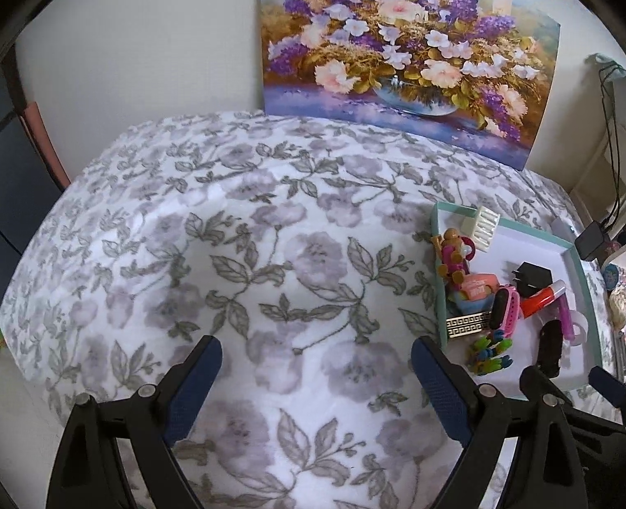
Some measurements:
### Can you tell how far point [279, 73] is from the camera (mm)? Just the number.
421

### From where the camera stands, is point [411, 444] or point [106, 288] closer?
point [411, 444]

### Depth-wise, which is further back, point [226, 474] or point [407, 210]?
point [407, 210]

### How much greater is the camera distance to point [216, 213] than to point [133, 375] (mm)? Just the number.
126

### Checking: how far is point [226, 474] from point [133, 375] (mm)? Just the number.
140

